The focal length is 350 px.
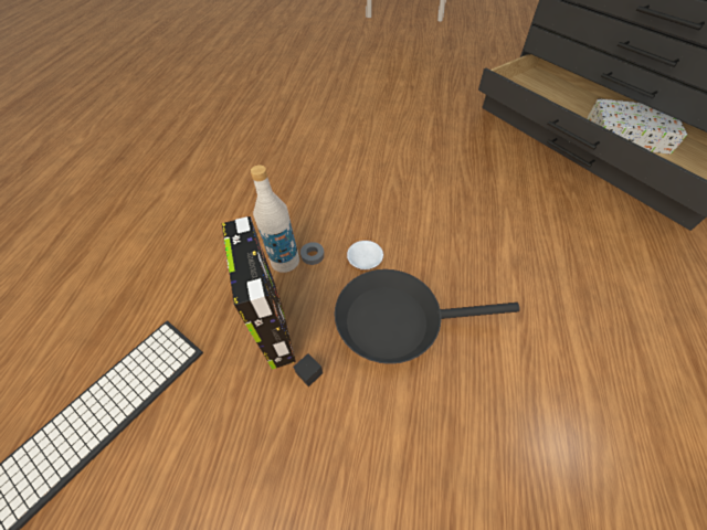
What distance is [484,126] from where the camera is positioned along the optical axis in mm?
1287

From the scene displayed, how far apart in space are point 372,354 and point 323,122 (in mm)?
933

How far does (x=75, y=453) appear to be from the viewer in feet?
2.191

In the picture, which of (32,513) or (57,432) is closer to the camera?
(32,513)

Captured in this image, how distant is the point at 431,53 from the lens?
5.380 ft

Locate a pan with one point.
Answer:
[396, 316]

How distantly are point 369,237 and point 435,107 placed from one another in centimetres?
71.3

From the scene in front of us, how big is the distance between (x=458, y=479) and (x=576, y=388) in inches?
12.40

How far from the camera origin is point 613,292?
0.864 m

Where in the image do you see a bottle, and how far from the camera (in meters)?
(274,224), 0.778 meters

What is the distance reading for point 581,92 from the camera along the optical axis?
123.3cm

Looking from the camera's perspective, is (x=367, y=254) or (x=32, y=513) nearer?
(x=32, y=513)

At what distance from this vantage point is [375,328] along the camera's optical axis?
0.817m

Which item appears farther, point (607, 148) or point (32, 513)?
point (607, 148)

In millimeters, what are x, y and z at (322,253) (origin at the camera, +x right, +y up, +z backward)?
(-83, 31, -932)

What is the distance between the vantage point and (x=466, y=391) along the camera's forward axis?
73.2 cm

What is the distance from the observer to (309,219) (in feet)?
3.388

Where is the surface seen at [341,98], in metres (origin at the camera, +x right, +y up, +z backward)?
(-0.047, 0.670, -1.422)

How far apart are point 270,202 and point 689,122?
114.8 centimetres

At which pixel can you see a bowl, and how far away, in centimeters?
[365,254], 94.6 centimeters
